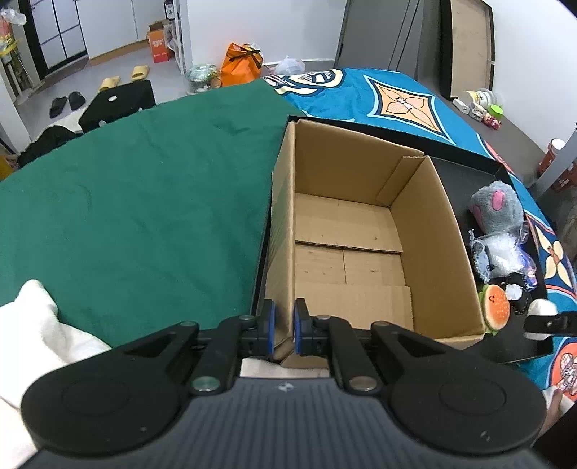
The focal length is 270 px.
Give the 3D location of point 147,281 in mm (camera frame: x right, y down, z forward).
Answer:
(-150, 44, 265)

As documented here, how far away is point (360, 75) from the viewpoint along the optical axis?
53.0cm

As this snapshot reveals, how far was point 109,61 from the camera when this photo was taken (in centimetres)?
154.8

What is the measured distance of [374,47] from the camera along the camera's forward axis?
1.135 meters

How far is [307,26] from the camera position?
1173mm

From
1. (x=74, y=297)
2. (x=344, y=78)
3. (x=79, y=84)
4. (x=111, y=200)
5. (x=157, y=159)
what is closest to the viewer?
(x=74, y=297)

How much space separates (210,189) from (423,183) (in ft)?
0.844

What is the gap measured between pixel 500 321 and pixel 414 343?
0.256 metres

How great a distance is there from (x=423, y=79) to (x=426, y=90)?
13.4 cm

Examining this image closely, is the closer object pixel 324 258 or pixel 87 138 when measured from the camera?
pixel 324 258

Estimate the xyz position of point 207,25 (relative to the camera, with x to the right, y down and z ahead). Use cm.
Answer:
(-37.6, -105.8, 96.5)

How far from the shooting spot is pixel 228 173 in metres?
0.351

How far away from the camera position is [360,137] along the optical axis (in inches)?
9.55

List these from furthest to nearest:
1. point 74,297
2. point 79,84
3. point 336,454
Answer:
point 79,84
point 74,297
point 336,454

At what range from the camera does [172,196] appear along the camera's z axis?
0.326 m

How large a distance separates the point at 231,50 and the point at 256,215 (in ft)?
3.777

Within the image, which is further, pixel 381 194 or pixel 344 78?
pixel 344 78

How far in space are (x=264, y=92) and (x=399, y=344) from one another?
50.8cm

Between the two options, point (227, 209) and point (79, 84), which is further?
point (79, 84)

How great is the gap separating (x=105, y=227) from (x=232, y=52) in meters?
1.153

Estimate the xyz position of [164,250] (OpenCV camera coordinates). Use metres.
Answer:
(-0.136, 0.011, 0.287)

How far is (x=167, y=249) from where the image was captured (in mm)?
287

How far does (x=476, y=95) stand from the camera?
57.9 cm
